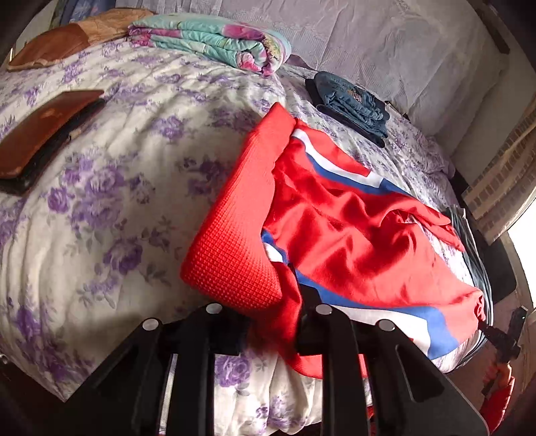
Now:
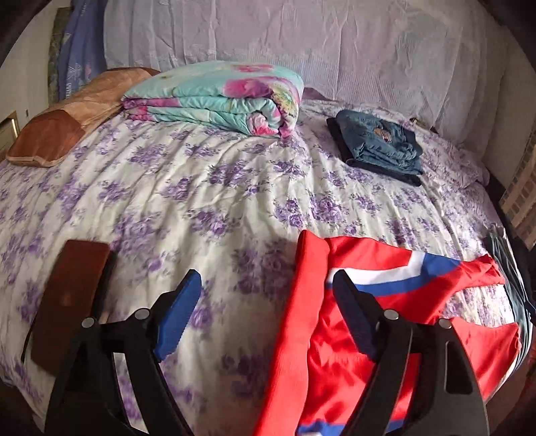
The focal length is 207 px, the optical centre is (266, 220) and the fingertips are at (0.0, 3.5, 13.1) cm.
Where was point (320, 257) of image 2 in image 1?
[287, 121]
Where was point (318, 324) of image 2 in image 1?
[283, 154]
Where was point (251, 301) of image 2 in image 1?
[221, 130]
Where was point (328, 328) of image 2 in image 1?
[292, 161]
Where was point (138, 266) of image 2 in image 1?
[125, 104]
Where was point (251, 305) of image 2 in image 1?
[220, 132]
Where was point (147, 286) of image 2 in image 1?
[130, 113]
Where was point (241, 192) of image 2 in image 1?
[224, 87]
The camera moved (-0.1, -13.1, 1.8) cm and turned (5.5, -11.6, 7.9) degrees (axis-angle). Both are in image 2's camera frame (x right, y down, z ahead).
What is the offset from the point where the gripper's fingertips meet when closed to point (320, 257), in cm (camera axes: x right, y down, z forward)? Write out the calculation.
Match in image 1: (287, 121)
Lens distortion: too large to triangulate
Depth by eye ≈ 19.0 cm
Right of the camera ≈ 5.1 cm
Down from the camera ≈ 3.5 cm
From the fingertips = (right, down, depth) − fingertips = (5.1, 3.5, 19.0) − (0.0, 3.5, 13.1) = (5.1, 0.0, 5.9) cm
Between the fingers? no
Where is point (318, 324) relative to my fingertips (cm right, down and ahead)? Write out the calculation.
Match in image 1: (283, 154)
Lens distortion: too large to triangulate
Depth by eye ≈ 15.2 cm
Right of the camera ≈ 4.3 cm
Down from the camera ≈ 8.7 cm
From the fingertips = (right, down, depth) − fingertips = (4.3, 8.7, 15.2) − (0.0, 3.5, 13.1) = (4.3, 5.2, 2.1) cm
Between the fingers? no
